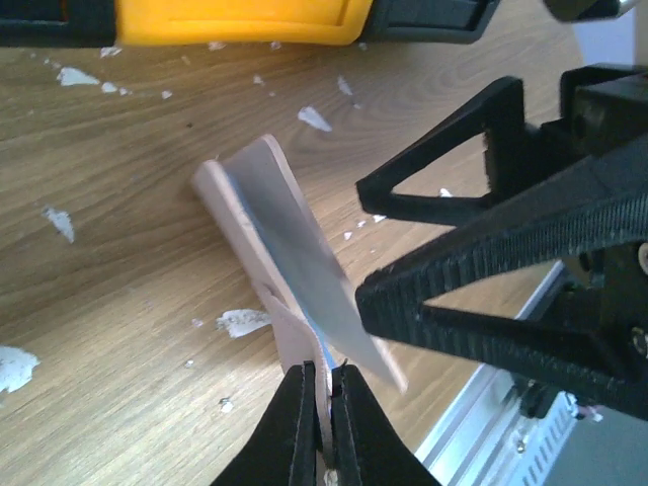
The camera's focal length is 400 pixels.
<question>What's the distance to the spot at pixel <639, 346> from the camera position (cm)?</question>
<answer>That's 9 centimetres.</answer>
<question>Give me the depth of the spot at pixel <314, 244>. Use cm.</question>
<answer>Estimated at 12 centimetres.</answer>
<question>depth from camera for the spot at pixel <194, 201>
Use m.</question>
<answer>0.18 metres, roughly.</answer>
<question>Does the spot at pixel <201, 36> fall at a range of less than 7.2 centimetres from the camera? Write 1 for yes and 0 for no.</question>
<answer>0</answer>
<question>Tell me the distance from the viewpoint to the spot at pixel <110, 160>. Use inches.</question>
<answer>Depth: 6 inches.</answer>
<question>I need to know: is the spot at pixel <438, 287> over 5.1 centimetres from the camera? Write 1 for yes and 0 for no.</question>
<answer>1</answer>
